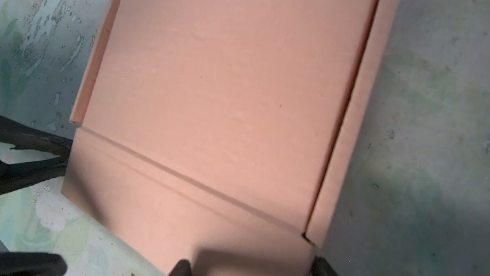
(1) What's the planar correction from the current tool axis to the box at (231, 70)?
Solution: Shift 5 mm left and 66 mm up.
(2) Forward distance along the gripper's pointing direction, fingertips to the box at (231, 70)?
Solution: It's 43 mm.
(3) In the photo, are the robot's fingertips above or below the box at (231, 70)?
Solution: In the photo, the robot's fingertips are below the box at (231, 70).
